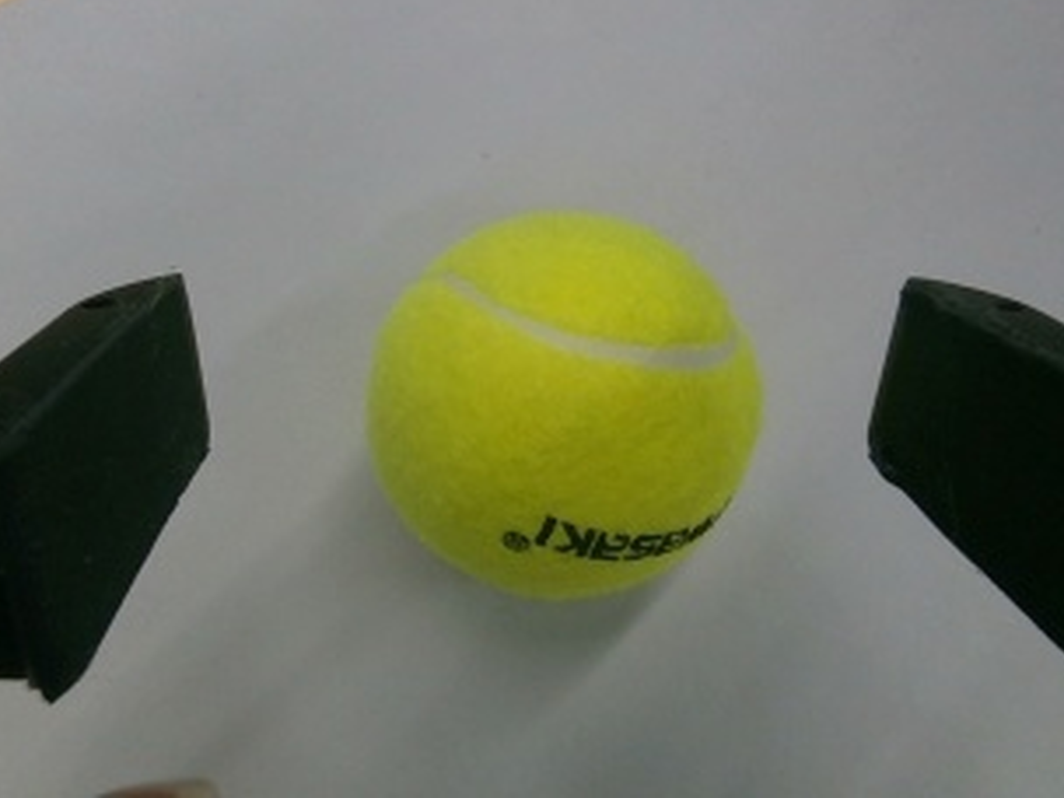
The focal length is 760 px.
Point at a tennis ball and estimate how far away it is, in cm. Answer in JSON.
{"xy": [561, 400], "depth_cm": 10.4}
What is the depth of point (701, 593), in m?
0.158
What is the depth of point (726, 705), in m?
0.151
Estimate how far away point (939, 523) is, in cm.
8.5
